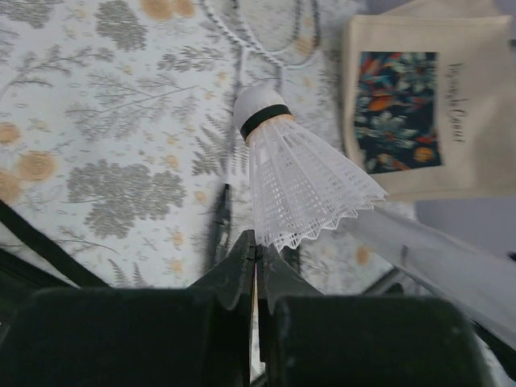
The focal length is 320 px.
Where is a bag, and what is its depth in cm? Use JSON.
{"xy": [430, 98], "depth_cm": 51.3}
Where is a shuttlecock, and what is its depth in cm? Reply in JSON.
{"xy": [307, 185], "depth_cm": 13.2}
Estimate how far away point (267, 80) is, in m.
0.503
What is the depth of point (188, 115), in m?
0.416
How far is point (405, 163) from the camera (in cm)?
53.8
